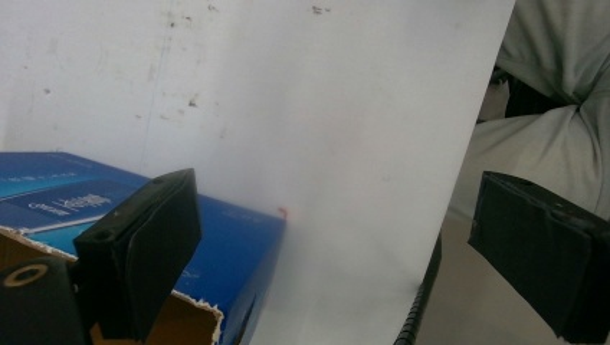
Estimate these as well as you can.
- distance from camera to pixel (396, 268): 29.6 cm
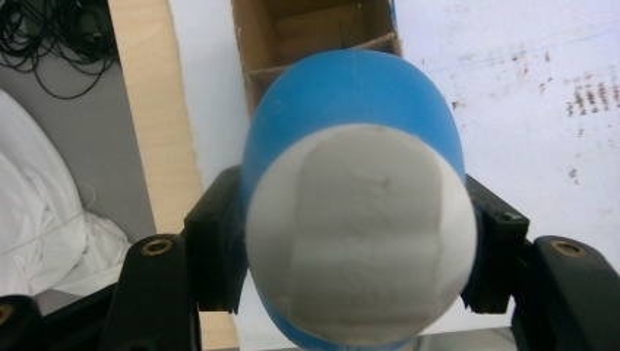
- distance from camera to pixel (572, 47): 32.6 cm
